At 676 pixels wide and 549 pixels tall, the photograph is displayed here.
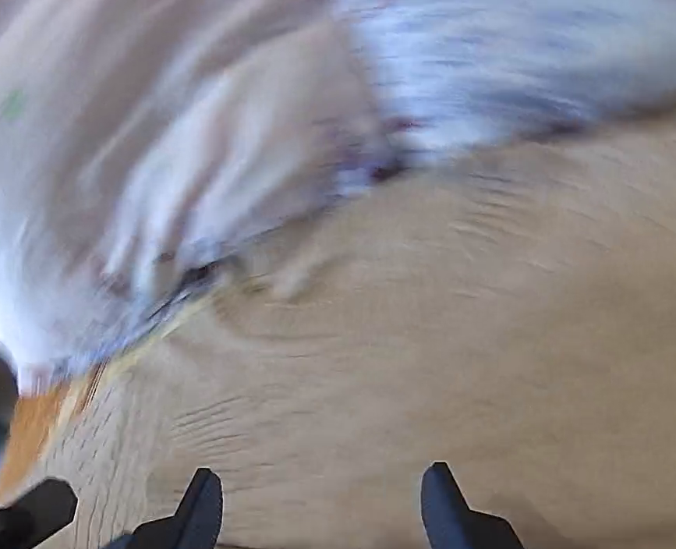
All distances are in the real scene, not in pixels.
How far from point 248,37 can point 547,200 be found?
179 millimetres

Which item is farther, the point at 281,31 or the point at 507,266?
the point at 281,31

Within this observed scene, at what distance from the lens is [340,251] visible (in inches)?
10.07

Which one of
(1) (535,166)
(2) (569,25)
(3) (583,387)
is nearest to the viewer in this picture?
(3) (583,387)

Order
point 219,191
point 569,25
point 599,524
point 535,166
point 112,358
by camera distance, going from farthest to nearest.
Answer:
point 112,358
point 219,191
point 535,166
point 569,25
point 599,524

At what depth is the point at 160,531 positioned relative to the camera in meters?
0.08

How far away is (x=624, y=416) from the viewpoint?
11.8 cm

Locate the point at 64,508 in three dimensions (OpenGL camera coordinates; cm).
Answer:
(-9.3, -7.5, -12.8)

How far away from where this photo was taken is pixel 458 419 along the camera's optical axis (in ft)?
0.50

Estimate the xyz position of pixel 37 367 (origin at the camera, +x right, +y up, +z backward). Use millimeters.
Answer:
(-328, -89, -444)

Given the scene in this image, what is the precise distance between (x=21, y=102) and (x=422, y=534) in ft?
1.08

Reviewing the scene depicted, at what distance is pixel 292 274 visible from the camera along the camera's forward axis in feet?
0.89

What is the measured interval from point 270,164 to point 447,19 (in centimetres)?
12.2

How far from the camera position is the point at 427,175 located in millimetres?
240

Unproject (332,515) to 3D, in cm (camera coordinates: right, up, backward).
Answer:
(-0.2, -8.4, -15.5)

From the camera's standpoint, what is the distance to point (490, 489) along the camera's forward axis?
0.13 m

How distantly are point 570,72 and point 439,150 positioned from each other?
0.255 feet

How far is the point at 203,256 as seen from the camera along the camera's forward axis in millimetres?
308

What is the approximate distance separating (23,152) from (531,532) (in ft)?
1.15

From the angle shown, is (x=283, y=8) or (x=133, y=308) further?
(x=133, y=308)

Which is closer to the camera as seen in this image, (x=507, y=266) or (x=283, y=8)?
(x=507, y=266)

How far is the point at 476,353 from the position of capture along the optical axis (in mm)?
166
